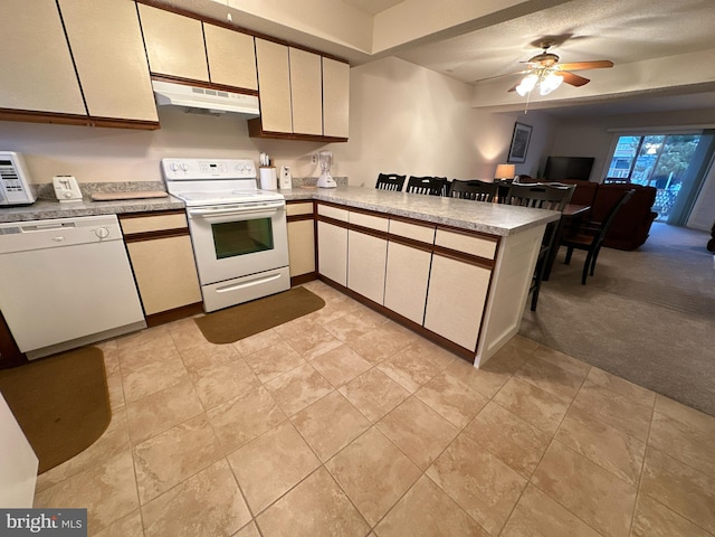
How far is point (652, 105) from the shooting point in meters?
5.49

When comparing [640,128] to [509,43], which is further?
[640,128]

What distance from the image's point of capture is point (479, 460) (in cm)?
126

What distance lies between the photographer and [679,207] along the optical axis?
639 cm

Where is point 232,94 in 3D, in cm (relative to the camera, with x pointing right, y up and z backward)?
(-97, 135, -218)

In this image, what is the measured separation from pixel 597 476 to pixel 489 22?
2763 millimetres

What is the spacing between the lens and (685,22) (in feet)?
7.98

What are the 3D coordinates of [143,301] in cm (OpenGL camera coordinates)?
(-155, -24, -202)

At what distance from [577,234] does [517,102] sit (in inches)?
93.7

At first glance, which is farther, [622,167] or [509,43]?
[622,167]

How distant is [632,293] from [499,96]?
342 cm

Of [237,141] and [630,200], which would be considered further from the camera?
[630,200]

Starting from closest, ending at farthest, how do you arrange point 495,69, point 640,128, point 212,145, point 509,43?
point 212,145
point 509,43
point 495,69
point 640,128

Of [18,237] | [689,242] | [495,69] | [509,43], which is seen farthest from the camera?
[689,242]

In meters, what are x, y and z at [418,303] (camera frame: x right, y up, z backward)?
(0.44, -0.25, -2.02)

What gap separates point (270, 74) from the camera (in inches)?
92.3

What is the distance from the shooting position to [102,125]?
185 cm

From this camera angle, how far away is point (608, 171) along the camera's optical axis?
707 centimetres

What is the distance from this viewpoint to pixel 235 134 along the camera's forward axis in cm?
260

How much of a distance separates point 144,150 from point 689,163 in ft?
32.9

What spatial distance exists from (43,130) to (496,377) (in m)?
3.35

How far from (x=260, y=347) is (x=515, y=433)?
1.59 m

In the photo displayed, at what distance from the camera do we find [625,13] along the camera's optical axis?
2332 mm
